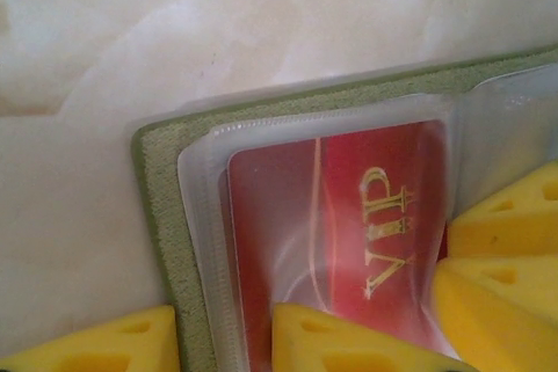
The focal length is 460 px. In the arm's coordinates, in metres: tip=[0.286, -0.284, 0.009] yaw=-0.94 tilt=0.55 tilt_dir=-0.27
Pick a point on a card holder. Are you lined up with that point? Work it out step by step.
Card holder: at (154, 224)
Going straight down, the gripper lands at: (226, 324)
Error right in the picture ≈ -0.014 m
Error up in the picture ≈ 0.021 m
Picture right, in the arm's axes = (cos(yaw), sin(yaw)) = (cos(-0.94), sin(-0.94)) = (0.590, -0.808)
Picture up, in the arm's axes = (-sin(yaw), cos(yaw)) = (0.808, 0.590)
Move = error right × picture right + error up × picture up = -0.014 × (0.590, -0.808) + 0.021 × (0.808, 0.590) = (0.009, 0.024) m
Target = tip + move = (0.286, -0.284) + (0.009, 0.024) = (0.295, -0.260) m
Distance to move = √(0.009² + 0.024²) = 0.026 m
Lined up (within 0.02 m)? 0.026 ≥ 0.02, so no
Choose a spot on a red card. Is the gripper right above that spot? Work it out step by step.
Red card: at (323, 212)
Going straight down, the gripper lands at: (226, 324)
Error right in the picture ≈ 0.023 m
Error up in the picture ≈ 0.021 m
Picture right, in the arm's axes = (cos(yaw), sin(yaw)) = (cos(-0.94), sin(-0.94)) = (0.590, -0.808)
Picture up, in the arm's axes = (-sin(yaw), cos(yaw)) = (0.808, 0.590)
Move = error right × picture right + error up × picture up = 0.023 × (0.590, -0.808) + 0.021 × (0.808, 0.590) = (0.031, -0.006) m
Target = tip + move = (0.286, -0.284) + (0.031, -0.006) = (0.317, -0.290) m
Distance to move = √(0.031² + (-0.006)²) = 0.032 m
Lined up (within 0.02 m)? 0.032 ≥ 0.02, so no
